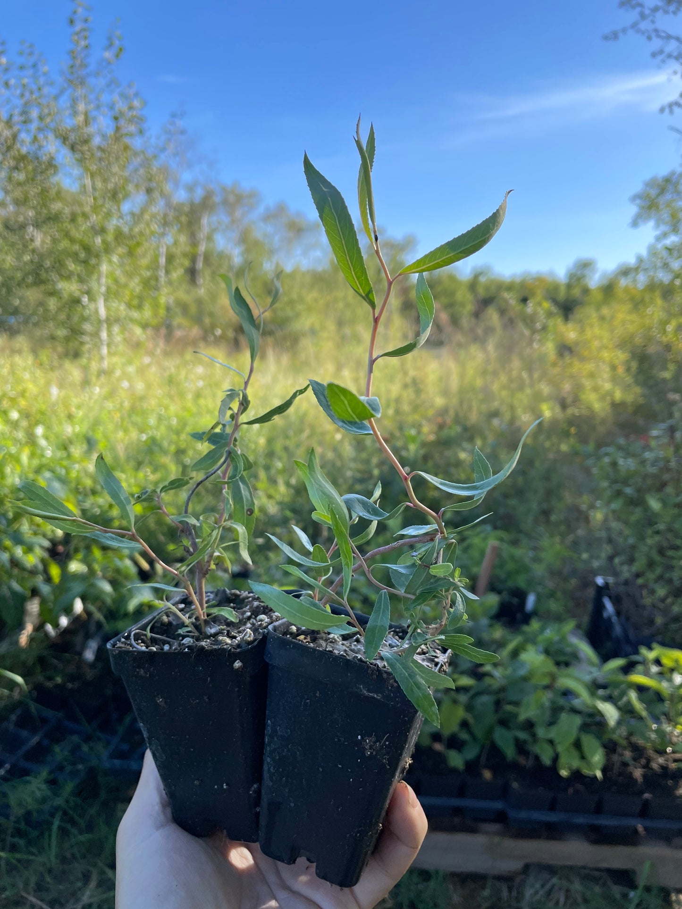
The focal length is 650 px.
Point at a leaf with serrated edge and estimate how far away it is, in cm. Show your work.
Pixel: (339, 231)
Edge pixels: (307, 154), (372, 307)
Size in pixels = √((372 - 307)² + (307 - 154)²) = 166 px
Actual size ≈ 5.8 cm
Depth = focal length · actual size / size in pixels = 650 · 5.8 / 166 = 22.7 cm
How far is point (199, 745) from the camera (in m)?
0.32
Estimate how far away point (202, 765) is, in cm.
32.4
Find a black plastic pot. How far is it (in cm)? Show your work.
Pixel: (329, 756)
Edge pixels: (327, 880), (331, 653)
Size in pixels = √((331 - 327)² + (880 - 653)²) = 227 px
Actual size ≈ 10.5 cm
Depth = focal length · actual size / size in pixels = 650 · 10.5 / 227 = 30.1 cm
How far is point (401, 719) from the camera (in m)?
0.28
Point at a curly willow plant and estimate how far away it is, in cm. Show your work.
Pixel: (337, 510)
Edge pixels: (374, 133), (428, 719)
Size in pixels = √((428 - 374)² + (719 - 133)²) = 588 px
Actual size ≈ 23.4 cm
Depth = focal length · actual size / size in pixels = 650 · 23.4 / 588 = 25.9 cm
